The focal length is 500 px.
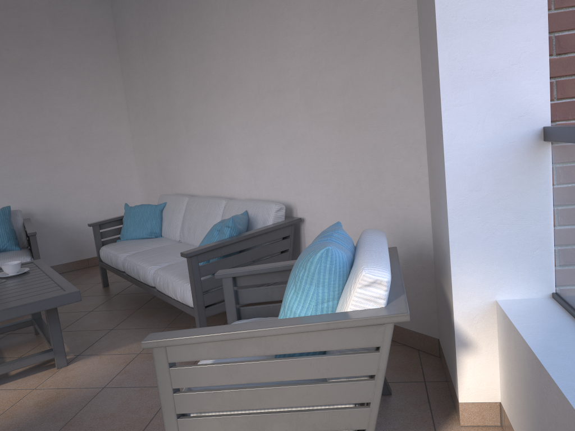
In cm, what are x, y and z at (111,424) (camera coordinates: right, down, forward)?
(-78, 92, 220)

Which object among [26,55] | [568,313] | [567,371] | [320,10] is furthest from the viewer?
[26,55]

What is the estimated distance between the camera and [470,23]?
1.66 meters

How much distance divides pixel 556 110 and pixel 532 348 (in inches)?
31.6

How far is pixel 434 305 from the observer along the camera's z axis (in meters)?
2.45

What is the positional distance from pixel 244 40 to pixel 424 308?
7.02 ft

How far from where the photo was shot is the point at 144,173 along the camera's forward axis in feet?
18.1

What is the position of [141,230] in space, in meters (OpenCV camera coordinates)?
(-1.29, 0.13, 4.41)

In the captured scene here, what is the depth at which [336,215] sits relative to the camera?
9.64 feet

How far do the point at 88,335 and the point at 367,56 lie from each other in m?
2.51

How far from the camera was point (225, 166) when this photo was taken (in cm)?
395

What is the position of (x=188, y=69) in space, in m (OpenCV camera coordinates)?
(-0.83, -1.22, 4.18)

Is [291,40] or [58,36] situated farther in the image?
[58,36]

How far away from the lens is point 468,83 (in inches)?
66.7

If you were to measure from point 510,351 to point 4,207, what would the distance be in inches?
180

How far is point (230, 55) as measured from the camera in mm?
3593

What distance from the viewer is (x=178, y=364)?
2.74 m

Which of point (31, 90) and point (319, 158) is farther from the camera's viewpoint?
point (31, 90)

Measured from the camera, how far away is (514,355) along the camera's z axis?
5.27 ft

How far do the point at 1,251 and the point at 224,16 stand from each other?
2956 mm

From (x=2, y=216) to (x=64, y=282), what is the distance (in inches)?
85.5

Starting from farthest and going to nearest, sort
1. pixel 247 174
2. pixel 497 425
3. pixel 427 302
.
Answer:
pixel 247 174 > pixel 427 302 > pixel 497 425

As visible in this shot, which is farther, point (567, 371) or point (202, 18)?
point (202, 18)
